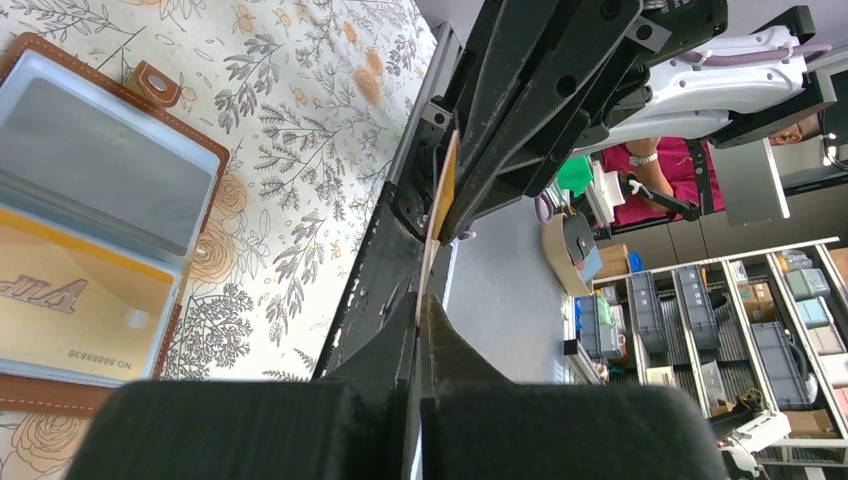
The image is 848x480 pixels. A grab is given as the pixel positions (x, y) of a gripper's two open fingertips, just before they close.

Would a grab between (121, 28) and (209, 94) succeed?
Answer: No

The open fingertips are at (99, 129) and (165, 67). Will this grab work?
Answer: Yes

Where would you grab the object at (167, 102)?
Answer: [[97, 73], [179, 124]]

